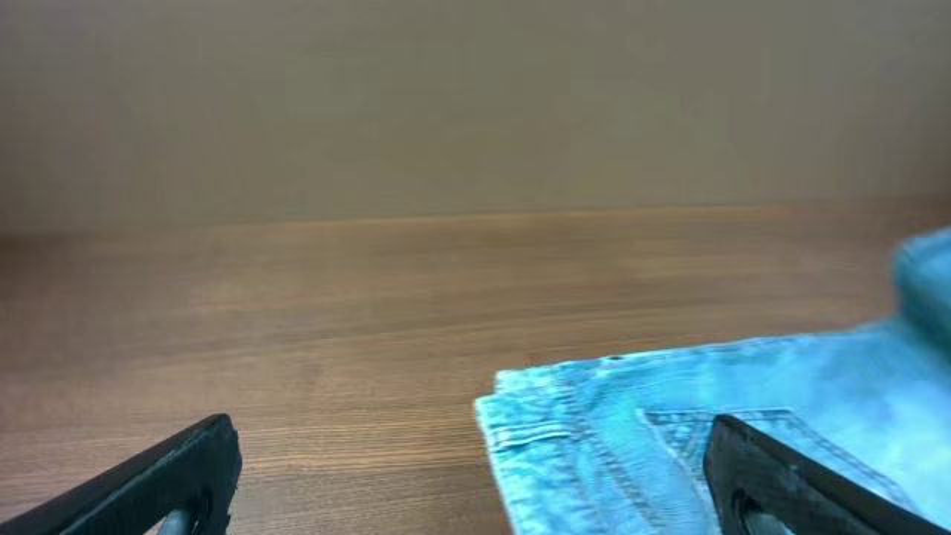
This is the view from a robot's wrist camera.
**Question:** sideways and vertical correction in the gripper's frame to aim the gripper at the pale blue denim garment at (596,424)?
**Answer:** 7.9 cm to the right, then 15.7 cm down

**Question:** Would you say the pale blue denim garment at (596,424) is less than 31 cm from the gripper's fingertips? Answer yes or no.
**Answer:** yes

